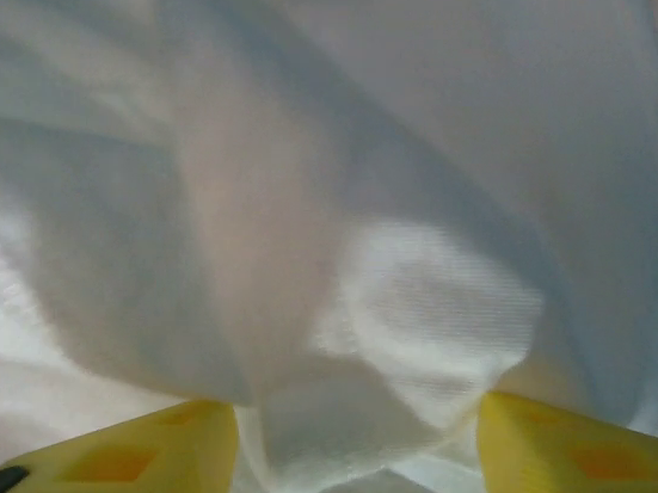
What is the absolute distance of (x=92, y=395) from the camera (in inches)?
4.45

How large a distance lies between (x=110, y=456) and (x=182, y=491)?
0.045 ft

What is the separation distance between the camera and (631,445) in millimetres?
67

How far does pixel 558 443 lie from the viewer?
6.9 centimetres

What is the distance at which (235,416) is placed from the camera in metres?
0.099

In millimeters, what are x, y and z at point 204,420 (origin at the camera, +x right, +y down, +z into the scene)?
(-21, 30, 80)

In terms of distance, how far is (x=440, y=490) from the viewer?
0.112m

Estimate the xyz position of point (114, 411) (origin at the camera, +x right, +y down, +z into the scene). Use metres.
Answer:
(-0.051, 0.039, 0.113)

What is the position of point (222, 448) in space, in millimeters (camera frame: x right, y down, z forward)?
(-20, 37, 87)

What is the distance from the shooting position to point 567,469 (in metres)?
0.062

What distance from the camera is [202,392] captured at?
111 millimetres

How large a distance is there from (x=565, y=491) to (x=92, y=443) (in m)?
0.068

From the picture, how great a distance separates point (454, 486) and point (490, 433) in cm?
3.5

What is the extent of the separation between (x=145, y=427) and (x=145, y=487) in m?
0.018

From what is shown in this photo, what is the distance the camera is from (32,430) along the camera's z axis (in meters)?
0.114

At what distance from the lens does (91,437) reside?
0.075 metres
